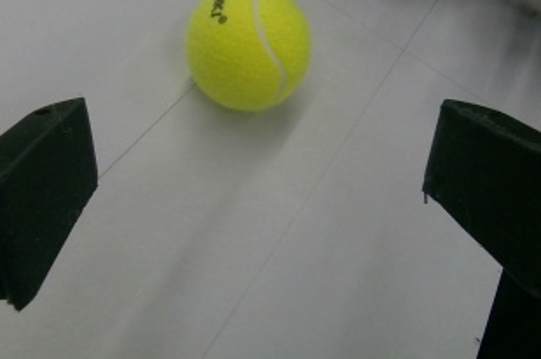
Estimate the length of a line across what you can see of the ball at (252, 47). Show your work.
Real size ≈ 6.2 cm
Endpoints: (187, 47), (311, 47)
Size in the image = 311 − 187 = 124 px
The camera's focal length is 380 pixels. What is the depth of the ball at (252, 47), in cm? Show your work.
Distance = focal length × real size / size in the image = 380 × 6.2 / 124 = 19.0 cm
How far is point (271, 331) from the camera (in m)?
0.173
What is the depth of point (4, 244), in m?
0.063
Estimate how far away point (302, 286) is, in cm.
18.5
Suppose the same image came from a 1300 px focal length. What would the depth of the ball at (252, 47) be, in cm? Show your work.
Distance = focal length × real size / size in the image = 1300 × 6.2 / 124 = 65.0 cm
